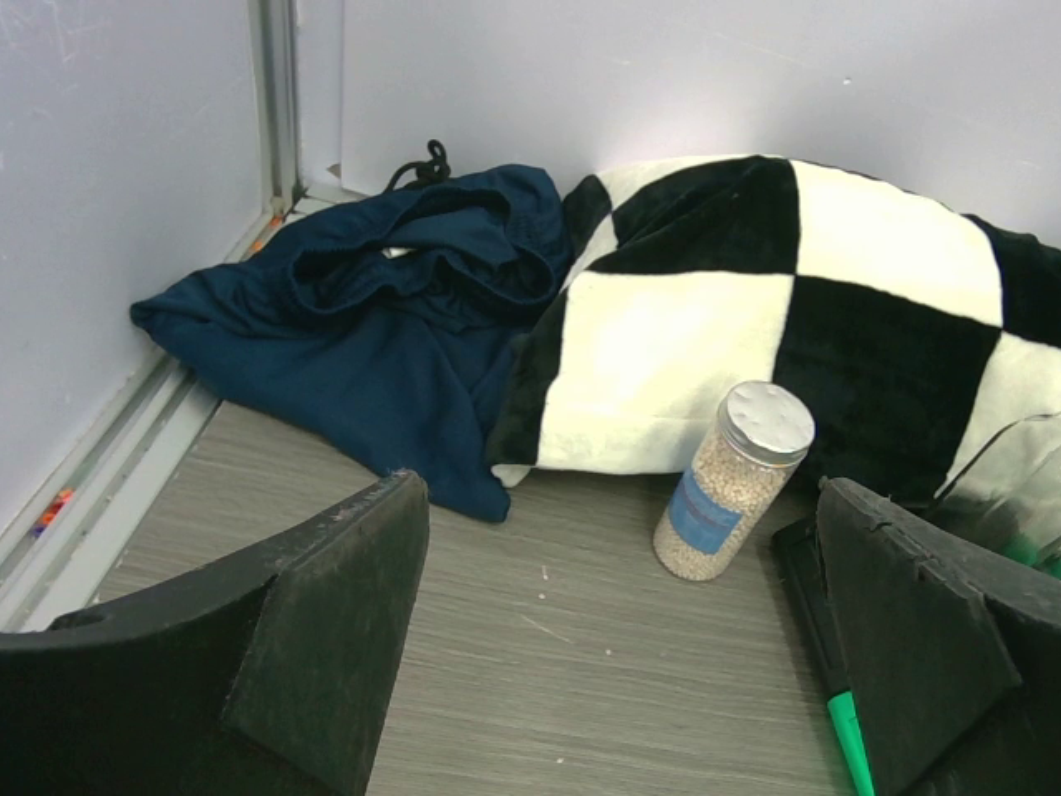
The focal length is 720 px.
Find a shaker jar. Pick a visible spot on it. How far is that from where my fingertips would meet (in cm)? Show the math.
Where the fingertips would meet: at (620, 488), depth ≈ 14.9 cm
Shaker jar: at (758, 438), depth ≈ 40.9 cm
Ahead = object depth − fingertip depth = 40.9 − 14.9 = 26.0 cm
Right of the fingertips ≈ 7.4 cm
Down from the fingertips ≈ 0.3 cm
Distance = √(ahead² + right² + down²) = √(26.0² + 7.4² + 0.3²) = 27.0 cm
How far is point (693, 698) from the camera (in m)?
0.449
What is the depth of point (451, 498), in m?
0.486
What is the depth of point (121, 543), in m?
0.417
